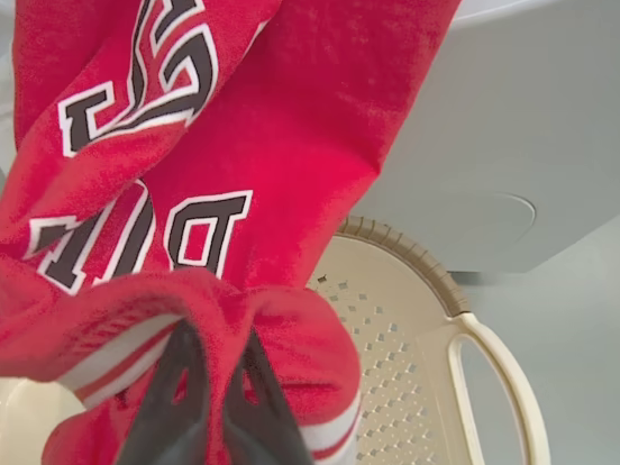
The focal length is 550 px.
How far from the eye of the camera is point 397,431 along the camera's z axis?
0.312 metres

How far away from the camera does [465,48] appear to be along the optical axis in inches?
9.32

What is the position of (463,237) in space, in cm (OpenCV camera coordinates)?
(10.4, 0.6, 40.2)

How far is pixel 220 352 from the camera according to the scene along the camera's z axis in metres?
0.084

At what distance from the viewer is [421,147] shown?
295 mm

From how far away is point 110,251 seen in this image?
0.469ft

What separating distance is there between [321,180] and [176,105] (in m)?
0.068

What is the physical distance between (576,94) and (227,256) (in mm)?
193

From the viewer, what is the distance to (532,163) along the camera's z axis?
327 millimetres

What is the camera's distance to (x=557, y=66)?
257 mm

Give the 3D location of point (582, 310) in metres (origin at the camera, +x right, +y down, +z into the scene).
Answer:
(0.232, 0.070, 0.505)

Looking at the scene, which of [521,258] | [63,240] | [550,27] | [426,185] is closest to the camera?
[63,240]

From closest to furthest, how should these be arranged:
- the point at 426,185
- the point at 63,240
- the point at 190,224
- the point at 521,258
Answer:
1. the point at 63,240
2. the point at 190,224
3. the point at 426,185
4. the point at 521,258

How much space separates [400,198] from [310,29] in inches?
6.69

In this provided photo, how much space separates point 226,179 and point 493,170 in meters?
0.190

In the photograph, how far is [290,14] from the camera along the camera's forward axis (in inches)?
7.08

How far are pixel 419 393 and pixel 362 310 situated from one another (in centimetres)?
5.5

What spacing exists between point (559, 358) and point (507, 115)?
0.270 metres

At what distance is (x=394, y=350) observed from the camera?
0.315 m

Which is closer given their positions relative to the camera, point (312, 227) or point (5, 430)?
point (312, 227)

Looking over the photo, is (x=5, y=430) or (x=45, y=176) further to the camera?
(x=5, y=430)

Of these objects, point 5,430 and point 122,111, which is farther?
point 5,430

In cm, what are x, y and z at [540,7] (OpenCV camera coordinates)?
(8.4, -8.3, 22.4)
